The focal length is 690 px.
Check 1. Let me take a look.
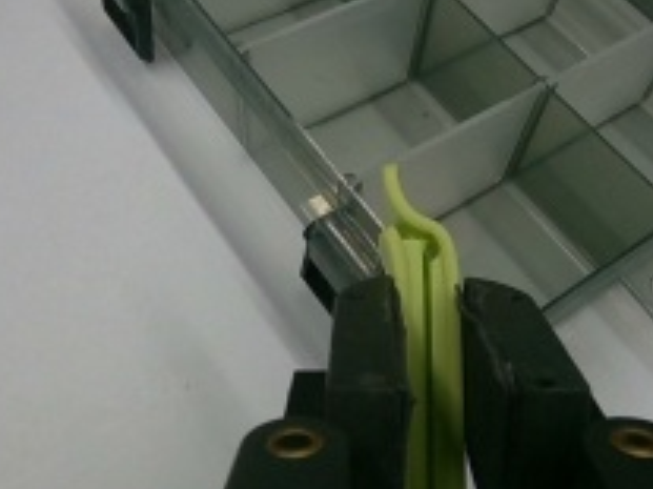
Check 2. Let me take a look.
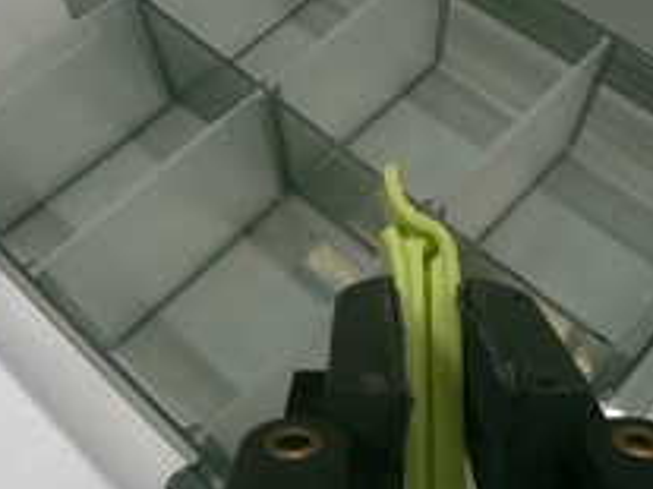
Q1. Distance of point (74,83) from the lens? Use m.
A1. approximately 0.177 m

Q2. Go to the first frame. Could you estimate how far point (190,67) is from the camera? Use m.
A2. approximately 0.216 m

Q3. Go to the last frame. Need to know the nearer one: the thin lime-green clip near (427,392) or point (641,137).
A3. the thin lime-green clip near (427,392)

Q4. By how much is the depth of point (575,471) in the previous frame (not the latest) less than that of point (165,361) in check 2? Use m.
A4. 0.104 m

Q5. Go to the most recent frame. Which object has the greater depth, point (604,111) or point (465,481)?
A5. point (604,111)

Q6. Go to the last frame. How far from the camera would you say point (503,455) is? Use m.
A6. approximately 0.070 m

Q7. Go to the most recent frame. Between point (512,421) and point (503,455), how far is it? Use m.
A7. approximately 0.005 m

